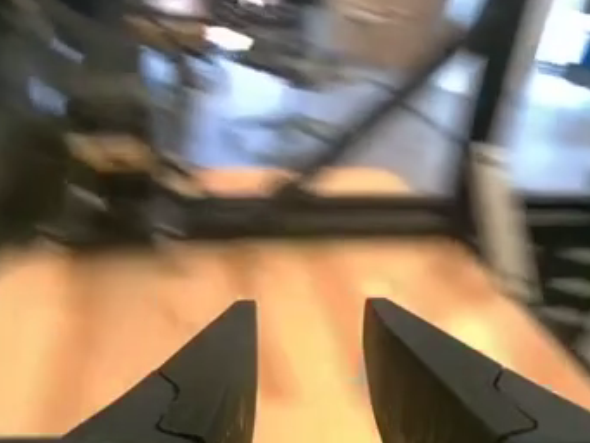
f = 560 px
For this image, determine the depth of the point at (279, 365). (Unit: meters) 0.410 m
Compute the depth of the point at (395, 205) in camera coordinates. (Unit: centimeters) 63.7 cm
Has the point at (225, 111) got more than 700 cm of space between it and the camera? no
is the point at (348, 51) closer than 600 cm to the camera yes
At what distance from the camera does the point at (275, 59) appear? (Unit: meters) 2.739 m
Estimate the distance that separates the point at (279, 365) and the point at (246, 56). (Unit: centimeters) 253.3 cm
